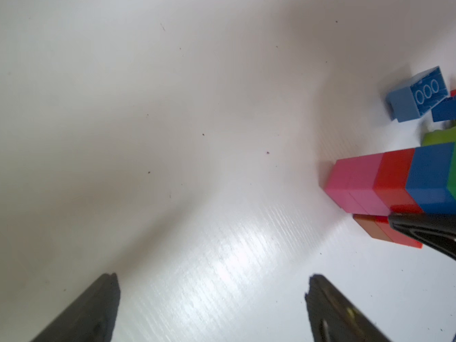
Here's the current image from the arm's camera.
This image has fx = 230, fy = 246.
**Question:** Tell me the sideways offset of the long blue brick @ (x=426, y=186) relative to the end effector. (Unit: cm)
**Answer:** 12.6 centimeters to the right

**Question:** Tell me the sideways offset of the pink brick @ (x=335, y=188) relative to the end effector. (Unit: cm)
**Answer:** 10.0 centimeters to the right

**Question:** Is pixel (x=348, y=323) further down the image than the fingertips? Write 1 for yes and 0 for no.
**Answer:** 1

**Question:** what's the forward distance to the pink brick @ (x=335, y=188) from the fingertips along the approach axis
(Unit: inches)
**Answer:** 3.6 inches

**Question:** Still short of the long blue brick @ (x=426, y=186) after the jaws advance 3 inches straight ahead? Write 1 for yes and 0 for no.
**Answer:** 0

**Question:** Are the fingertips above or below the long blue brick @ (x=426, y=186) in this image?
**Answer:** below

